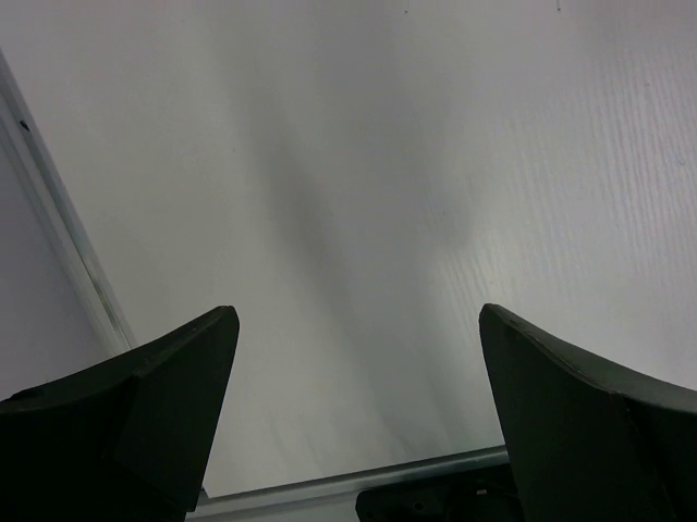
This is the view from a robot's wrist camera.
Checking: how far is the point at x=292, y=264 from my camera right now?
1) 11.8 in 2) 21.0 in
1
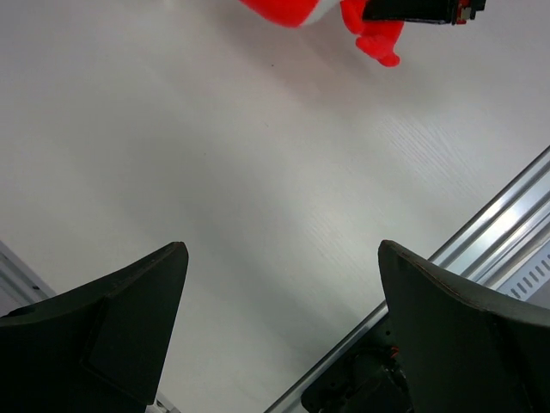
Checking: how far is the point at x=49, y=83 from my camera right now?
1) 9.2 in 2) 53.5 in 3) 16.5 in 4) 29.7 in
3
